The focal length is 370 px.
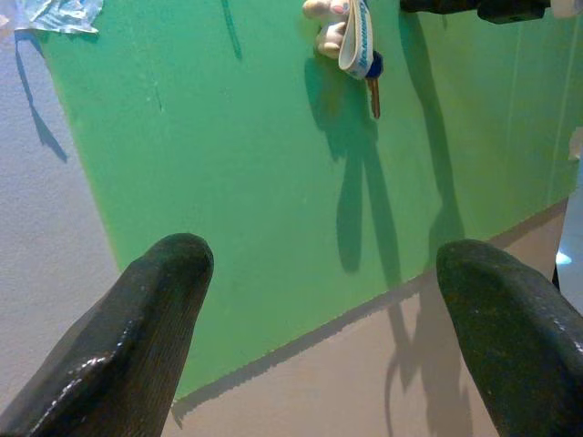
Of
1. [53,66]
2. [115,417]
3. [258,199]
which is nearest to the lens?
[115,417]

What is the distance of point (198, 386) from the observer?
289 mm

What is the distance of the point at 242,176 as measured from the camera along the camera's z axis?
25.0cm

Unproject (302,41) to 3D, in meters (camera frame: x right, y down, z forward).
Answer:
(0.005, -0.113, 0.237)

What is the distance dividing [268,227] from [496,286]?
20.8 cm

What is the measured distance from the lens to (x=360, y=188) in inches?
12.19

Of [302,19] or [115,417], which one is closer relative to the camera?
[115,417]

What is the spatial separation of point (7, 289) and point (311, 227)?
19.9 cm

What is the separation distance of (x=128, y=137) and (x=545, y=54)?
16.35 inches

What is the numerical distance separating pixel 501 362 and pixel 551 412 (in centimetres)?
1.2

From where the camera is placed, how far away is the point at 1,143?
7.03 inches

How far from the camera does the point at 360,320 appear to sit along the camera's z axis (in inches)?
15.14

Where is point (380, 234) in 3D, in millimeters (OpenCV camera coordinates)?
(79, 15, 344)

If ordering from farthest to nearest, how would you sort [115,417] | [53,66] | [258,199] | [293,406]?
1. [293,406]
2. [258,199]
3. [53,66]
4. [115,417]

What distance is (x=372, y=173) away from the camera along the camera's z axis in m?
0.310

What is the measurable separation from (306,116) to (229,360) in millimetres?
198

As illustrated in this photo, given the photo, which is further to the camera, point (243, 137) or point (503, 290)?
point (243, 137)

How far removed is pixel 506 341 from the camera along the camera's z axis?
2.80 inches

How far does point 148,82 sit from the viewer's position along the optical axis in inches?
7.83

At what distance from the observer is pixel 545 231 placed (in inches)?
22.08

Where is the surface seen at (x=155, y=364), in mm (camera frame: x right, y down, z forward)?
(-26, 27, 68)

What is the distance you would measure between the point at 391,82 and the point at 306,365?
0.880ft

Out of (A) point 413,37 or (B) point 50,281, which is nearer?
(B) point 50,281
